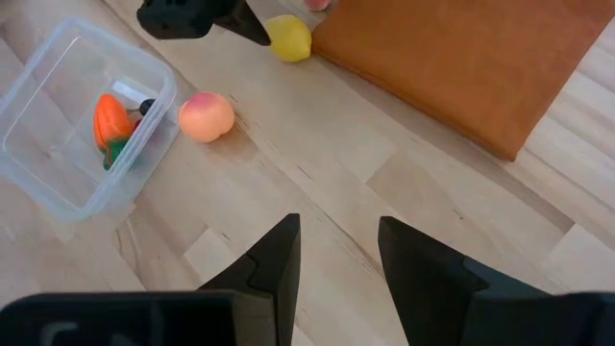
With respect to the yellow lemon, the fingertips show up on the right side of the frame.
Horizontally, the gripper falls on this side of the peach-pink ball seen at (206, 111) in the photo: right
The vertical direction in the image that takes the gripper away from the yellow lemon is down.
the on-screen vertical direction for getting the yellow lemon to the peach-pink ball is down
